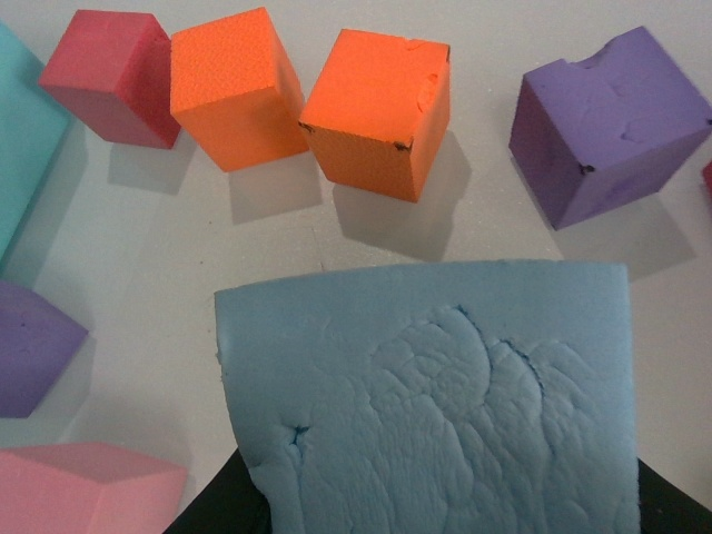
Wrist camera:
Tell me the distance from the camera to point 224,138. (in m) Tell me briefly.
Answer:
0.263 metres or so.
What's the distance from my viewpoint to point 655,417? (in m) Tell me briefly.
Answer:
Estimated at 0.205 metres.
Estimate the camera's range to point 634,339. (in m) Tell me briefly.
Answer:
Point 634,339 sits about 0.218 metres away.
Where along the depth axis is point 401,260, counting from the camera? (in m) Tell me briefly.
Answer:
It's 0.255 metres away.
Please report the distance between the lens and point 81,108. (in m) Tell me briefly.
Answer:
Around 0.286 metres.
Which sits closer to the camera, point 8,188 or point 540,96, in this frame? Tell me briefly.
Answer:
Should be point 540,96.
